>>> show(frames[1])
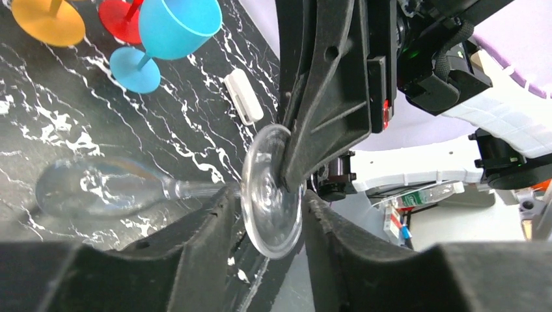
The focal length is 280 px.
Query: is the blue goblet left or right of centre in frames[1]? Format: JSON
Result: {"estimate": "left"}
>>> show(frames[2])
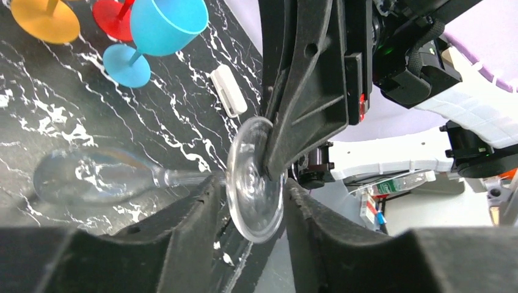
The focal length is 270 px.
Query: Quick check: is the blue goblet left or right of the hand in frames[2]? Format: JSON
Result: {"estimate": "left"}
